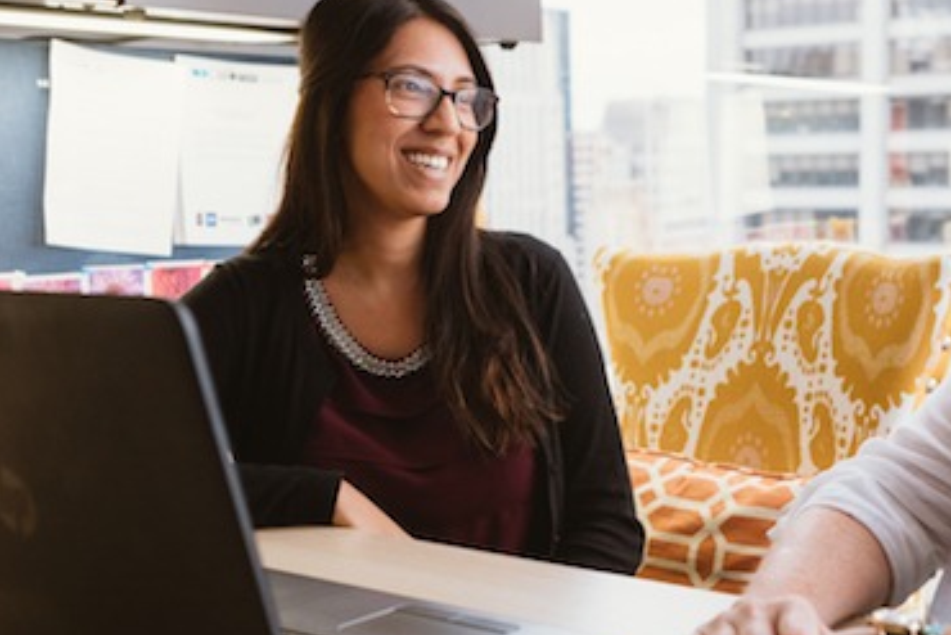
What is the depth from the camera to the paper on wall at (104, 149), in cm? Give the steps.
Edge pixels: (116, 52), (106, 252)
Actual size across the line of sight ≈ 29.6 cm
Apparent size = √((116 - 106)² + (252 - 52)²) = 200 px
Focal length ≈ 1420 px
Distance = focal length × actual size / apparent size = 1420 × 29.6 / 200 = 210.2 cm
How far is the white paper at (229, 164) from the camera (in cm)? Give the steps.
Edge pixels: (238, 62), (232, 248)
Actual size across the line of sight ≈ 29.8 cm
Apparent size = √((238 - 232)² + (248 - 62)²) = 186 px
Distance = focal length × actual size / apparent size = 1420 × 29.8 / 186 = 227.5 cm
